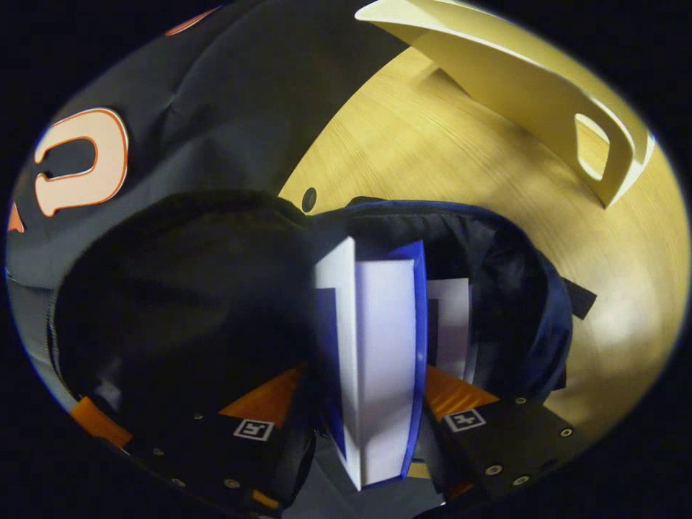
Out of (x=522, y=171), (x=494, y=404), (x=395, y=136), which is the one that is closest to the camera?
(x=494, y=404)

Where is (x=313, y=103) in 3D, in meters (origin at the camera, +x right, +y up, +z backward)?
(-0.060, 0.362, -0.381)

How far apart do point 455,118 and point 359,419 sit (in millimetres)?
349

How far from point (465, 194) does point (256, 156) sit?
1.418 feet

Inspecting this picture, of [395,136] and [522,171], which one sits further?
[395,136]

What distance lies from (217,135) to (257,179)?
183mm

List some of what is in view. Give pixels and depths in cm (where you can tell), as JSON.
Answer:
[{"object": "white-paged book", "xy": [451, 324]}, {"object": "blue-covered book", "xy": [378, 347], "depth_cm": 9.2}]

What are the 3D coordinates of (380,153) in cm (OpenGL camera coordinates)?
(5.2, 18.1, -32.4)

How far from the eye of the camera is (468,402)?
7.7cm

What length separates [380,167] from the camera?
0.32m

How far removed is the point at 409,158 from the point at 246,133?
1.060ft

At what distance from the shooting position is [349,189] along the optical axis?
1.231 ft

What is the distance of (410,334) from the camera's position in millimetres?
96

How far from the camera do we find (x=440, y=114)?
0.24 m

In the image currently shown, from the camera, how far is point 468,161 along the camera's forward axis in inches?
8.93

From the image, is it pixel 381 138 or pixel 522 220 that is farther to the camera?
pixel 381 138

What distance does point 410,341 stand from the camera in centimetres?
9.5

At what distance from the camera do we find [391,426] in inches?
3.44
